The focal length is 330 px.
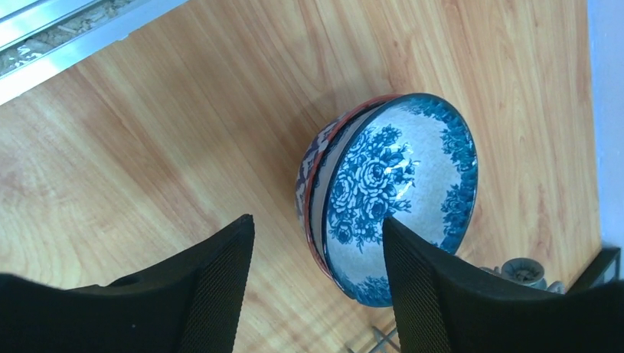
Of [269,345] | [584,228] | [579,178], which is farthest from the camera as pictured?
[584,228]

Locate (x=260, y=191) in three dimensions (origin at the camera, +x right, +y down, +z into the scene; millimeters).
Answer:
(-33, 9, 212)

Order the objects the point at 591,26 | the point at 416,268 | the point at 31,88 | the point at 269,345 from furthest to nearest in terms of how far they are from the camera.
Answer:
1. the point at 591,26
2. the point at 269,345
3. the point at 31,88
4. the point at 416,268

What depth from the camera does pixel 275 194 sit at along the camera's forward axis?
218mm

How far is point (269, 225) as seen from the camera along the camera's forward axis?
22.0 centimetres

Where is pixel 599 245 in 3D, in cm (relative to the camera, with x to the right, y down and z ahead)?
(48.0, 11.5, 53.4)

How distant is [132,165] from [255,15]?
0.348 ft

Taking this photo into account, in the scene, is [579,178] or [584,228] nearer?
[579,178]

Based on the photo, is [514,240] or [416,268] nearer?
[416,268]

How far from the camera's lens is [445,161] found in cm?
21.1

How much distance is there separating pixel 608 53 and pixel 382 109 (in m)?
0.388

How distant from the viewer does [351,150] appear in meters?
0.206

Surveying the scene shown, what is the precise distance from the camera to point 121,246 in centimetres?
17.8

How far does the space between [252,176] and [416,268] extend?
0.132 meters

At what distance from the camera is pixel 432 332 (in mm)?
83

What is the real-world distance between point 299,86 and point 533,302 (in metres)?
0.185

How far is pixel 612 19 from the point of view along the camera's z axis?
0.351 metres

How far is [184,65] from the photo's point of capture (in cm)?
17.5

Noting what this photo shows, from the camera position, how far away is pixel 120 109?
16.5cm

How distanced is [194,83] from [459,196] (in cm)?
17.5

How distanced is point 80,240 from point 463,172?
22.1cm

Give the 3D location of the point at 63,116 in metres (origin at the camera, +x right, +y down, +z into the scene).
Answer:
(-0.116, -0.028, 0.154)

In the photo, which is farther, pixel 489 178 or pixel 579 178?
pixel 579 178
